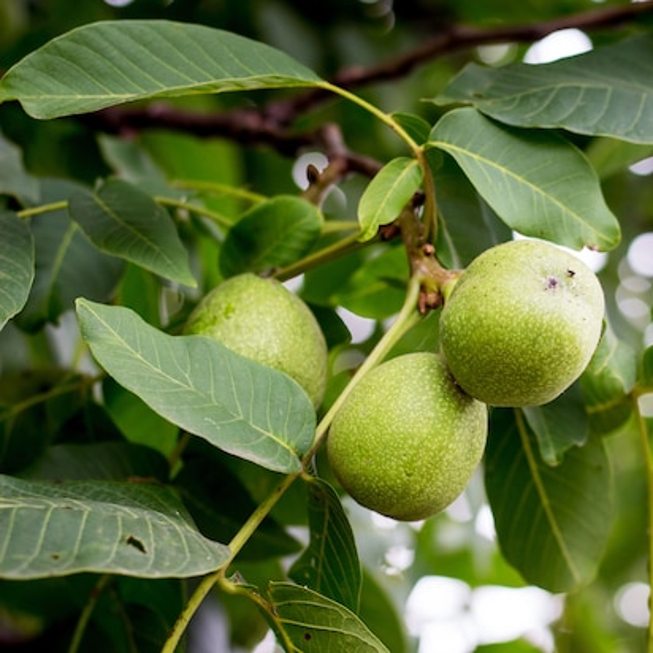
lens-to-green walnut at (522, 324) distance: 0.401 m.
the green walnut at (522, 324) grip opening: 0.044 m.
